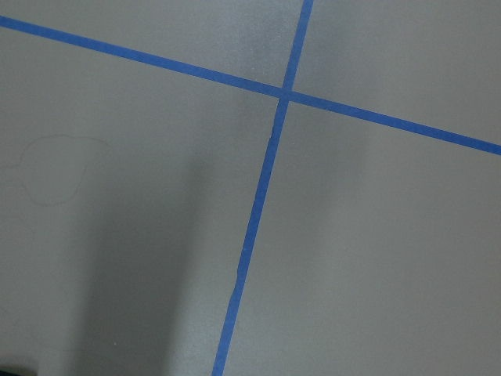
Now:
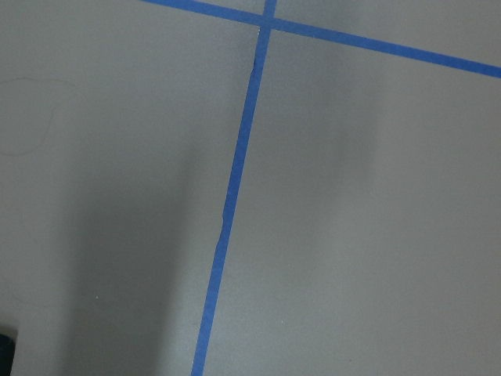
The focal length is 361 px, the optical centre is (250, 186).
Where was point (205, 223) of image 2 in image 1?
[220, 276]
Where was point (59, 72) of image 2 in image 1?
[94, 131]
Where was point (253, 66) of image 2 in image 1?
[271, 134]
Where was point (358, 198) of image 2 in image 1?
[363, 258]
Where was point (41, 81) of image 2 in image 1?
[76, 138]
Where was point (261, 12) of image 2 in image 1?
[280, 86]
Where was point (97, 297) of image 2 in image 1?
[114, 343]
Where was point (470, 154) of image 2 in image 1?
[467, 222]
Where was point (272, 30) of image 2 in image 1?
[290, 102]
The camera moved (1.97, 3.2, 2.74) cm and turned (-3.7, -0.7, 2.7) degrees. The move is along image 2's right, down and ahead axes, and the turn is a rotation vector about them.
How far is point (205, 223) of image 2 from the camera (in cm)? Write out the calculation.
Same point in image 1: (220, 276)
Lens distortion: small
Corrected for the turn = (220, 276) rotated by (3.7, 0.7, -2.7) degrees = (228, 253)
Parallax in y = 253 - 223 = 30 px
Pixels from centre = 253 - 186 = 67 px
Depth = (focal length × move down - pixels from centre × move ahead) / parallax = (361 × 3.2 - 67 × 2.74) / 30 = (1155.2 - 183.58) / 30 = 971.62 / 30 = 32.4 cm
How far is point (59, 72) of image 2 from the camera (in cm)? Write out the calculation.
Same point in image 1: (94, 131)
Lens distortion: small
Corrected for the turn = (94, 131) rotated by (3.7, 0.7, -2.7) degrees = (94, 115)
Parallax in y = 115 - 72 = 43 px
Pixels from centre = 115 - 186 = -71 px
Depth = (focal length × move down - pixels from centre × move ahead) / parallax = (361 × 3.2 - (-71) × 2.74) / 43 = (1155.2 - (-194.54)) / 43 = 1349.74 / 43 = 31.4 cm
